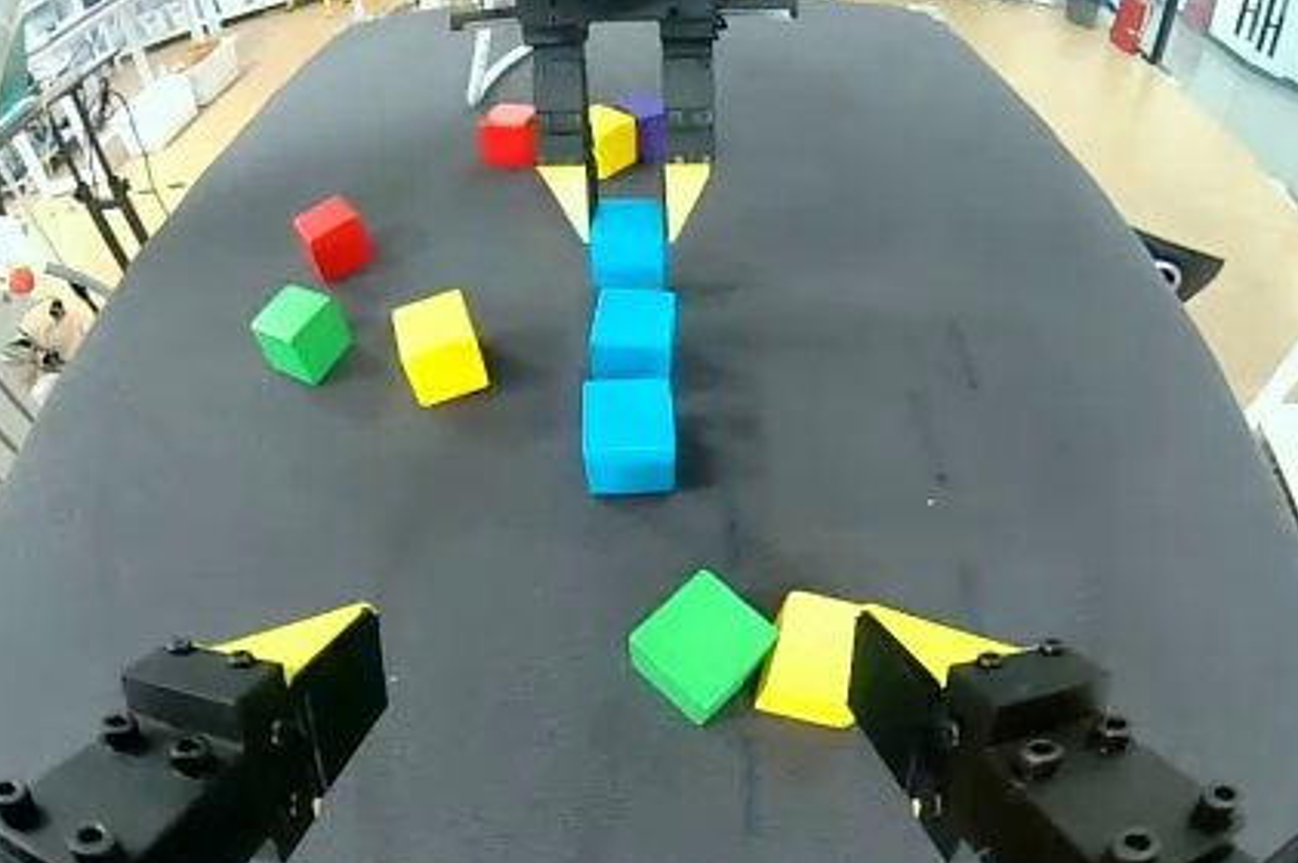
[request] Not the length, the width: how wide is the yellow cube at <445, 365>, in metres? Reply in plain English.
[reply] Side to side, the width of the yellow cube at <445, 365> is about 0.029 metres.
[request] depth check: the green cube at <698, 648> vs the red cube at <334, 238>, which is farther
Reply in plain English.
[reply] Of the green cube at <698, 648> and the red cube at <334, 238>, the camera is farther from the red cube.
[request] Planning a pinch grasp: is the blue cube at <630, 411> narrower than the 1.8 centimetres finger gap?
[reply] no
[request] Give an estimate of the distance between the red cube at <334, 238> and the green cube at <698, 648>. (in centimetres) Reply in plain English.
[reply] A string stretched from the red cube at <334, 238> to the green cube at <698, 648> would measure 26.1 centimetres.
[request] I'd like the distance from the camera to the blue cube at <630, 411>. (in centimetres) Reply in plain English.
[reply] Looking through the camera, the blue cube at <630, 411> is about 21.7 centimetres away.
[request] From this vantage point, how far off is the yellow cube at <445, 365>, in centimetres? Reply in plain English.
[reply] From the viewpoint of this photo, the yellow cube at <445, 365> is 24.7 centimetres away.
